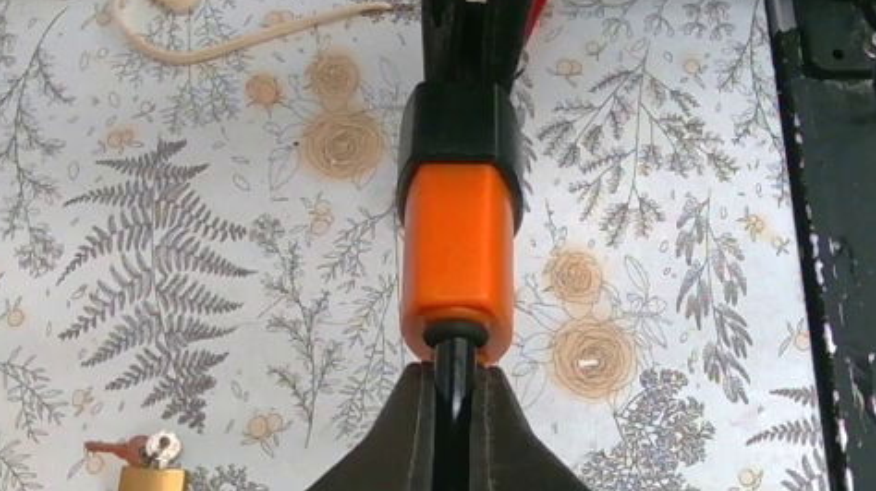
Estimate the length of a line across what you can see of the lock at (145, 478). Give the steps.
Real size ≈ 2.9 cm
Endpoints: (121, 476), (186, 483)
Size in pixels = √((186 − 121)² + (483 − 476)²) = 65 px
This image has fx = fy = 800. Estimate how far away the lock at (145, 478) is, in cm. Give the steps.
Depth = focal length × real size ÷ size in pixels = 800 × 2.9 ÷ 65 = 35.7 cm
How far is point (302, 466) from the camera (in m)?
0.376
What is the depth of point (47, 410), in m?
0.385
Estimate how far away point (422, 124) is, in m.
0.138
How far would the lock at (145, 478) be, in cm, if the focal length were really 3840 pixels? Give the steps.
Depth = focal length × real size ÷ size in pixels = 3840 × 2.9 ÷ 65 = 171.3 cm
